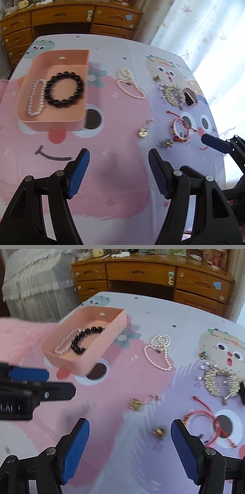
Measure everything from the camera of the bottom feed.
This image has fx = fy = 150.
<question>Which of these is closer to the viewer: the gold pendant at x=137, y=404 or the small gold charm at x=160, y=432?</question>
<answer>The small gold charm.</answer>
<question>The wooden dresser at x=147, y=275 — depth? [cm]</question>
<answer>Around 81.3cm.</answer>
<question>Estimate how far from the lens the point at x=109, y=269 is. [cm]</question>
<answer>Around 89.2cm.</answer>
